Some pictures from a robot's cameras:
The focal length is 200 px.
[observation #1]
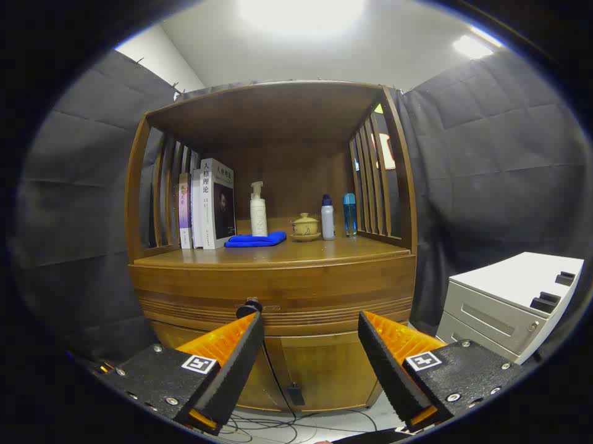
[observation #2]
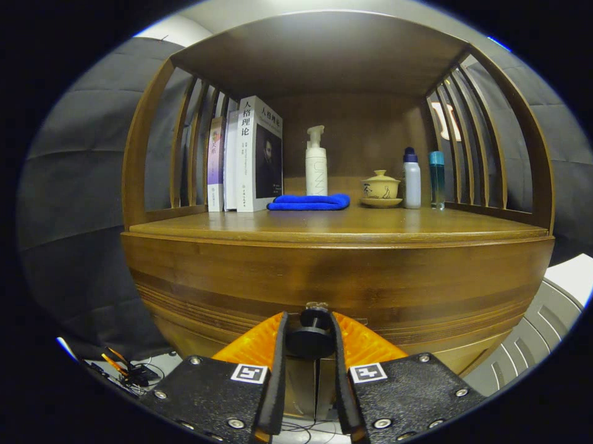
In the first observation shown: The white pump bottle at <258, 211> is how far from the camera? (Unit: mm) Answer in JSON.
{"estimate_mm": 556}

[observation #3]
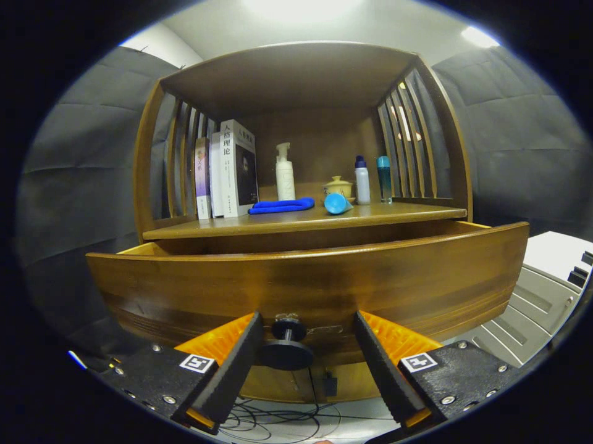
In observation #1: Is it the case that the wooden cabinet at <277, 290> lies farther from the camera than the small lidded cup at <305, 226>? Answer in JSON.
{"estimate": false}

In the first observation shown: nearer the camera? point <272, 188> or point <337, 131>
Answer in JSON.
{"estimate": "point <337, 131>"}

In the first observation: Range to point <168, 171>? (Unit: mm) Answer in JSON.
{"estimate_mm": 456}

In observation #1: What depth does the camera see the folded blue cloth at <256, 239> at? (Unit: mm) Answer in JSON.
{"estimate_mm": 507}

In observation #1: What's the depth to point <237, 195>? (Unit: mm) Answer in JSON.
{"estimate_mm": 658}

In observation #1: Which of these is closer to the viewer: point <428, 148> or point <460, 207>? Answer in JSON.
{"estimate": "point <460, 207>"}

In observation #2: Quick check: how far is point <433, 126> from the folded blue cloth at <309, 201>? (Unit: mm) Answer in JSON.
{"estimate_mm": 399}

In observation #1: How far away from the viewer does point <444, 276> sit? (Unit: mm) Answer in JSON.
{"estimate_mm": 866}

